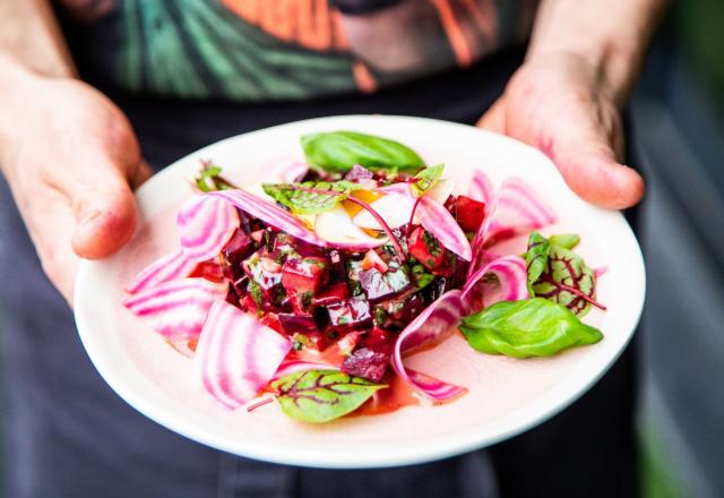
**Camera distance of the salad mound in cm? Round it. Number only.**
60

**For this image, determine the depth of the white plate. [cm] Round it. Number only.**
58

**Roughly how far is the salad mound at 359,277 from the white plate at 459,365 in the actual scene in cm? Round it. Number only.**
7

